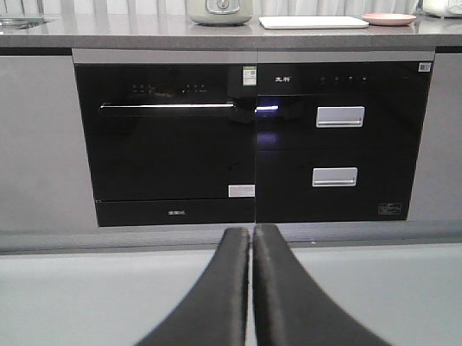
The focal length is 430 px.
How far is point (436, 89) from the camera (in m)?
1.470
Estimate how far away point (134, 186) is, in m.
1.549
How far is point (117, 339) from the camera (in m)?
1.256
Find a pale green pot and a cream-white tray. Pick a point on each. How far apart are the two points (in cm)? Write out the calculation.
Pale green pot: at (219, 3), depth ≈ 149.7 cm
Cream-white tray: at (313, 22), depth ≈ 162.5 cm
Offset in the image plane ≈ 34.6 cm
Depth offset = 162.5 - 149.7 = 12.8 cm
Straight-line distance = √(offset in the image plane² + depth offset²) = √(34.6² + 12.8²) = 36.9 cm
